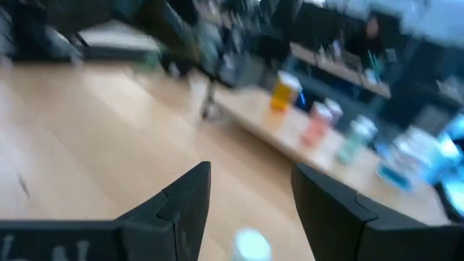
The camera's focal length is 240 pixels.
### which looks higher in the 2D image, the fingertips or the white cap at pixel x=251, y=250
the fingertips

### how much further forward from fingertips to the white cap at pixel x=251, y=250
approximately 1.0 in

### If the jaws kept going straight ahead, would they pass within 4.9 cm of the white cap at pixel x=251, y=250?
no

